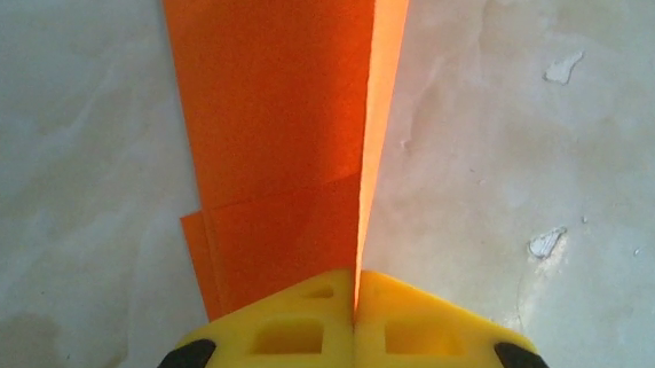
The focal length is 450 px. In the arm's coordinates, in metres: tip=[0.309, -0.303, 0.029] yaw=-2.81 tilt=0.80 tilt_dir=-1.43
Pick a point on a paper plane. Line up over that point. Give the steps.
Paper plane: at (278, 57)
Going straight down, the gripper lands at: (342, 292)
Gap right in the picture ~ -0.018 m
Gap up in the picture ~ 0.058 m
Picture right, in the arm's axes = (cos(yaw), sin(yaw)) = (cos(-2.81), sin(-2.81)) = (-0.946, -0.326)
Picture up, in the arm's axes = (-sin(yaw), cos(yaw)) = (0.326, -0.946)
Move = gap right * picture right + gap up * picture up = -0.018 * (-0.946, -0.326) + 0.058 * (0.326, -0.946) = (0.036, -0.049) m
Goal = tip + move = (0.309, -0.303) + (0.036, -0.049) = (0.345, -0.352) m
Length of the move = sqrt(0.036**2 + (-0.049)**2) = 0.061 m
Lined up before moving (within 0.02 m)? 0.061 >= 0.02, so no
